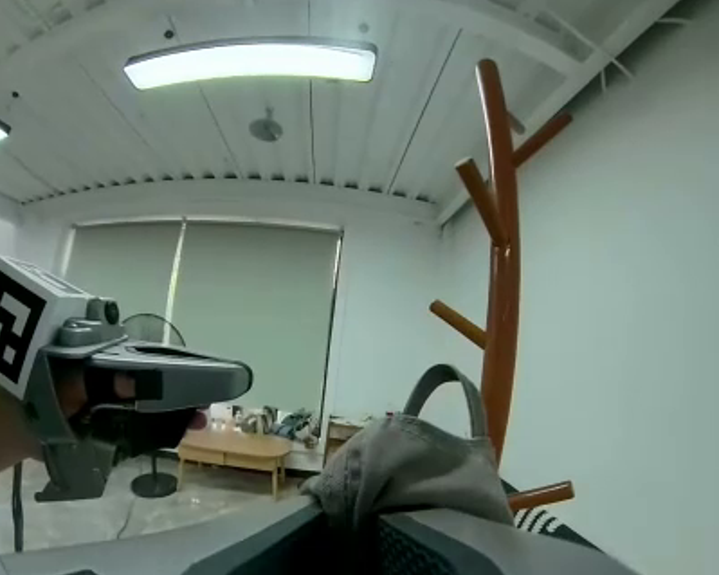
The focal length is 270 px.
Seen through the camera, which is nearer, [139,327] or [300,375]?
[139,327]

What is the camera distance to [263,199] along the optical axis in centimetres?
267.5

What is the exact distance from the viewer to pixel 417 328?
104.10 inches

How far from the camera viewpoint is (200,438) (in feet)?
5.912

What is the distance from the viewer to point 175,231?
8.804 feet

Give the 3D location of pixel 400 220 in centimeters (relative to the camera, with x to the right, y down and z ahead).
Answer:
(42.5, -69.9, 287.1)

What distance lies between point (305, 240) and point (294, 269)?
0.324 meters

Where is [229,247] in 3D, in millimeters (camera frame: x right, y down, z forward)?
(-1324, -446, 2716)

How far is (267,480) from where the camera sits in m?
1.925

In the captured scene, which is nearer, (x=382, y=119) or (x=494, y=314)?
(x=494, y=314)

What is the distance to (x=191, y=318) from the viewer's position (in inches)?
98.97

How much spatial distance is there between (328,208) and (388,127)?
104.3 centimetres

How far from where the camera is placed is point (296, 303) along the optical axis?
2.675m

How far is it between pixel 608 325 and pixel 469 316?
4.020 ft

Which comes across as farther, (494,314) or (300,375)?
(300,375)

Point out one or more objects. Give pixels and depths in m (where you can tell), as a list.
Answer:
- cap (402, 465)
- coat rack (503, 282): 0.263 m

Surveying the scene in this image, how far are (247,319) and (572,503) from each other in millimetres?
2814

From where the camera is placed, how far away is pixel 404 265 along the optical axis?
2.777m
